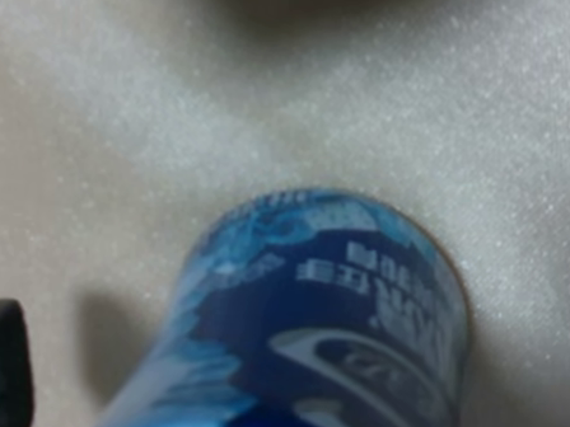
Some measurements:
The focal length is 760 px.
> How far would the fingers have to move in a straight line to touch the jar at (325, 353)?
Roughly 3.3 centimeters.
